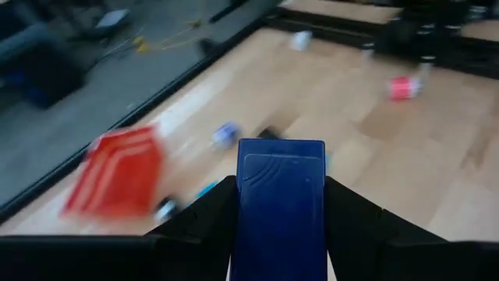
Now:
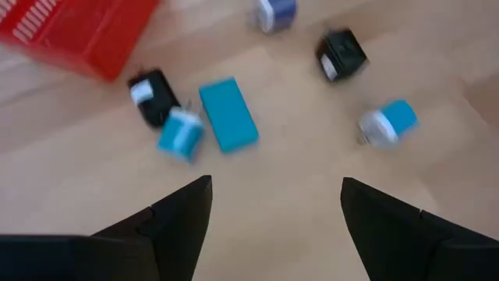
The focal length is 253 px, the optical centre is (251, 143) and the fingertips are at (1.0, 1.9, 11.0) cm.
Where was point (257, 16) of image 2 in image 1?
[219, 142]
